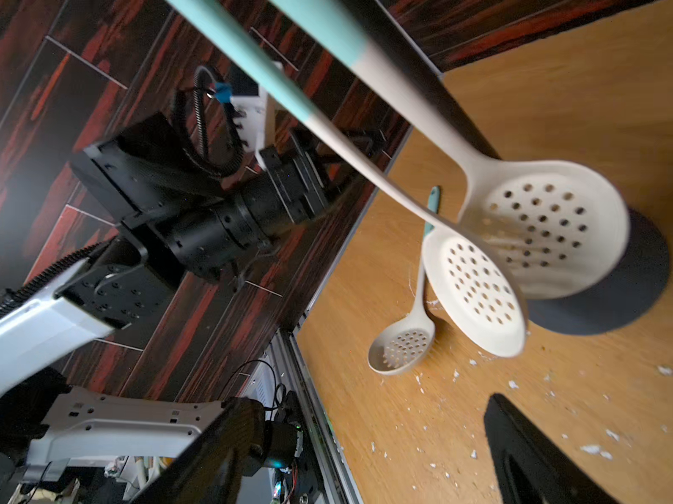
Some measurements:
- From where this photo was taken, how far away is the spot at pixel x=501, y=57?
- About 19.9 inches from the camera.
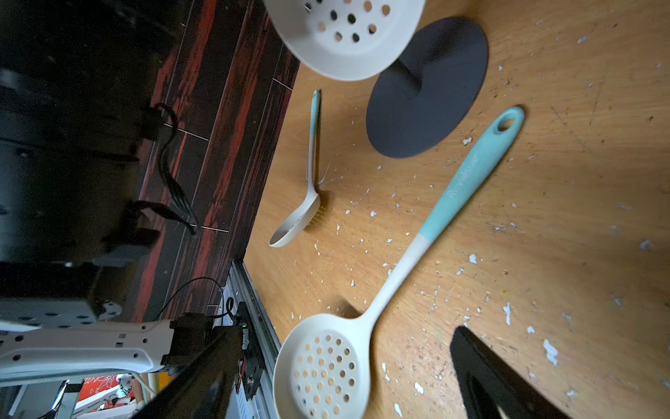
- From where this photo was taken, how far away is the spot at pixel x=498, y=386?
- About 2.6 inches from the camera.
